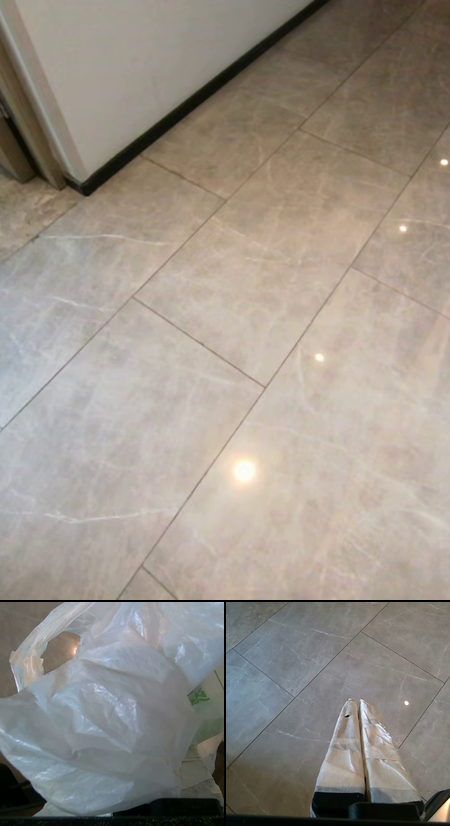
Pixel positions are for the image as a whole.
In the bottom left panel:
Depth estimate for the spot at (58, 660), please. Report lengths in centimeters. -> 68.4
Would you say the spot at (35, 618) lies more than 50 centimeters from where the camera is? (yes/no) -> Yes.
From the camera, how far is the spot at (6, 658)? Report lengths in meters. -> 0.678
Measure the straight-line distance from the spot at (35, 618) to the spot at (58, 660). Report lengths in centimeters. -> 14.3
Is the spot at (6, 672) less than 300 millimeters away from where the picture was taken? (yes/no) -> No.
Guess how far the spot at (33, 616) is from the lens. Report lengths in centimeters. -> 66.3
